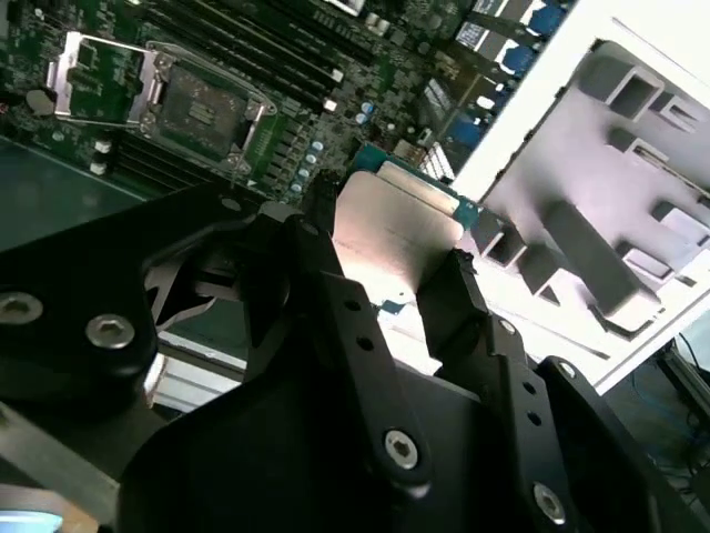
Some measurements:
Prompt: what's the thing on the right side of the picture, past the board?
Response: a white fixture with raised rectangular holders

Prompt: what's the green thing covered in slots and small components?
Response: It's a computer motherboard.

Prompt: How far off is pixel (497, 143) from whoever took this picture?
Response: 204 mm

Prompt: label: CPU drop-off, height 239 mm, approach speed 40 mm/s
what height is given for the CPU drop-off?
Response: The drop-off height is 239 mm.

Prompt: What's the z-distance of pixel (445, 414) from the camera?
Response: 81 mm

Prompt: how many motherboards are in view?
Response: There is one motherboard in view.

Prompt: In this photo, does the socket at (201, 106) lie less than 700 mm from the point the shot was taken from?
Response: yes

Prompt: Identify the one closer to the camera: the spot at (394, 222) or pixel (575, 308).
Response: the spot at (394, 222)

